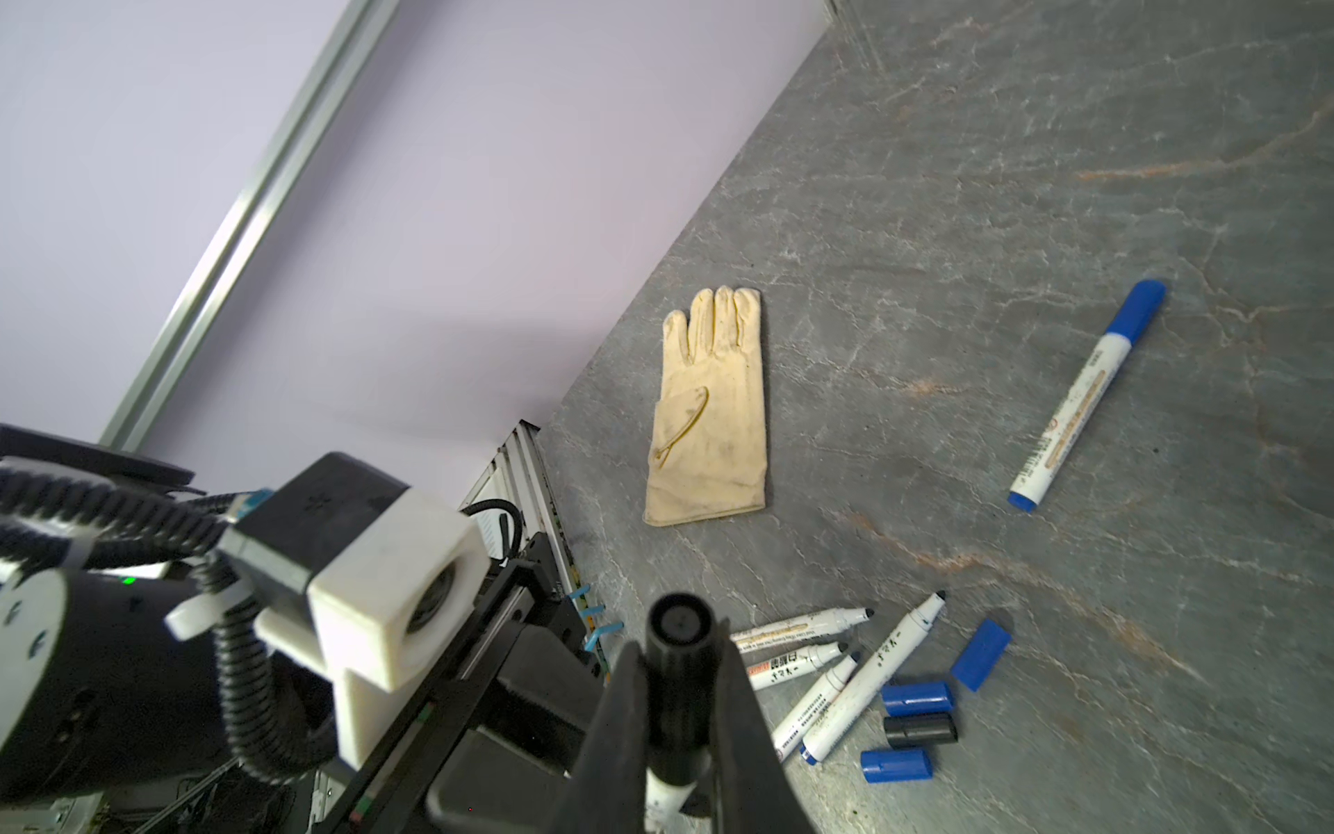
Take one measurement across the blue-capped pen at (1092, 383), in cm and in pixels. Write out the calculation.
Physical span: about 13.9 cm
Edge pixels: (1017, 507), (1155, 280)
Span in the image = sqrt((1155 - 1017)^2 + (507 - 280)^2) = 266 px
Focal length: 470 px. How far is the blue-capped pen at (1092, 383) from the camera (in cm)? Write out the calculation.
Distance from the camera = focal length * physical span / span in the image = 470 * 13.9 / 266 = 24.6 cm
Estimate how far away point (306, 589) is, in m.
0.10
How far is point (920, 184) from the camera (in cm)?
40.4
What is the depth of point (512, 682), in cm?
15.0
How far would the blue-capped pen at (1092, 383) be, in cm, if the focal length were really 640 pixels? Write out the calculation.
Distance from the camera = focal length * physical span / span in the image = 640 * 13.9 / 266 = 33.4 cm
